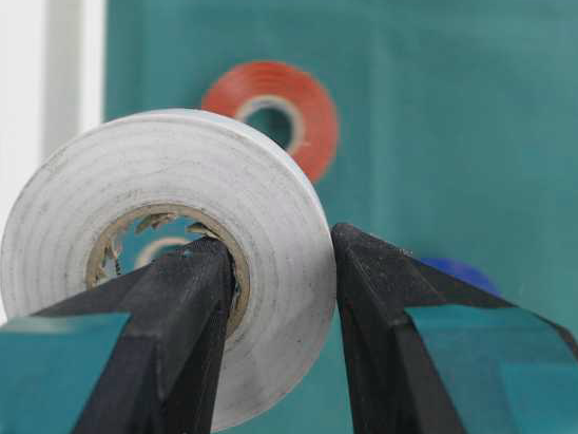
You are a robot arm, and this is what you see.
Prompt: From this vantage point, how far off is point 258,194? No need to be exact.
Response: 14 cm

Prompt: how far is point 387,314 from point 392,60 in real life
No need to be exact.
Response: 31 cm

Prompt: Can you tell how much farther the camera is from point 126,87 than from point 152,212? No need to be exact.
Response: 24 cm

Prompt: How far away from the viewer does point 387,314 sit? No need to be exact.
Response: 10 cm

Prompt: please estimate depth for point 565,135
No need to be exact.
Response: 39 cm

Prompt: Estimate the distance from the camera to point 249,61. No need to be exact.
Response: 38 cm

